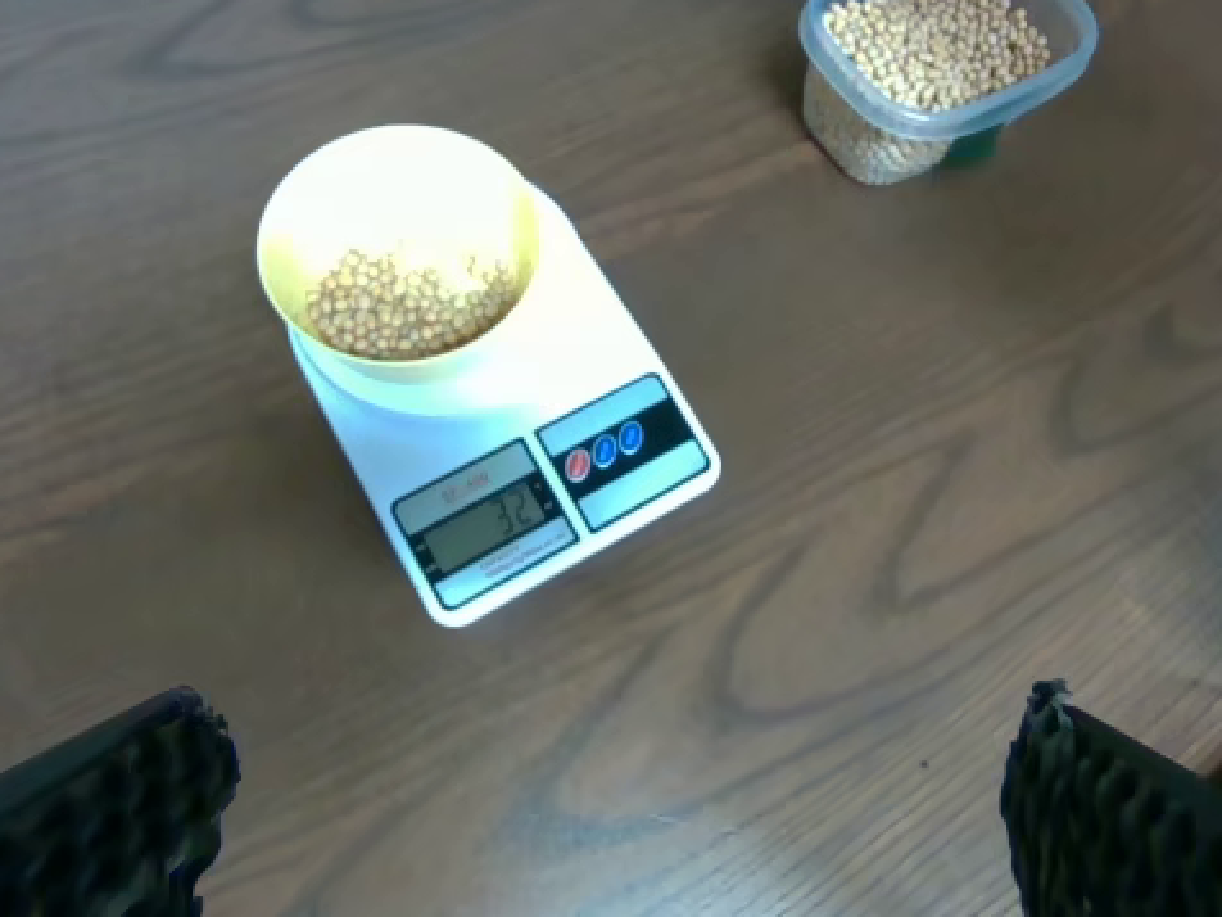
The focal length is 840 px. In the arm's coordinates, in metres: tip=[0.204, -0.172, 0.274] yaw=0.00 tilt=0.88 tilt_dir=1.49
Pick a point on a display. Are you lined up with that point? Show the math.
Display: pixel (499, 517)
Going straight down, the gripper lands at: (559, 803)
Error right in the picture: about -0.032 m
Error up in the picture: about 0.118 m
Picture right, in the arm's axes = (cos(yaw), sin(yaw)) = (cos(0.00), sin(0.00)) = (1.000, 0.000)
Picture up, in the arm's axes = (-sin(yaw), cos(yaw)) = (0.000, 1.000)
Move = error right * picture right + error up * picture up = -0.032 * (1.000, 0.000) + 0.118 * (0.000, 1.000) = (-0.032, 0.118) m
Goal = tip + move = (0.204, -0.172) + (-0.032, 0.118) = (0.172, -0.054) m
Length of the move = sqrt((-0.032)^2 + 0.118^2) = 0.122 m
Lined up (within 0.02 m)? 0.122 >= 0.02, so no
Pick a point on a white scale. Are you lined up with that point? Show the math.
White scale: pixel (522, 458)
Going straight down, the gripper lands at: (559, 803)
Error right in the picture: about -0.023 m
Error up in the picture: about 0.146 m
Picture right, in the arm's axes = (cos(yaw), sin(yaw)) = (cos(0.00), sin(0.00)) = (1.000, 0.000)
Picture up, in the arm's axes = (-sin(yaw), cos(yaw)) = (0.000, 1.000)
Move = error right * picture right + error up * picture up = -0.023 * (1.000, 0.000) + 0.146 * (0.000, 1.000) = (-0.023, 0.146) m
Goal = tip + move = (0.204, -0.172) + (-0.023, 0.146) = (0.181, -0.026) m
Length of the move = sqrt((-0.023)^2 + 0.146^2) = 0.148 m
Lined up (within 0.02 m)? 0.148 >= 0.02, so no
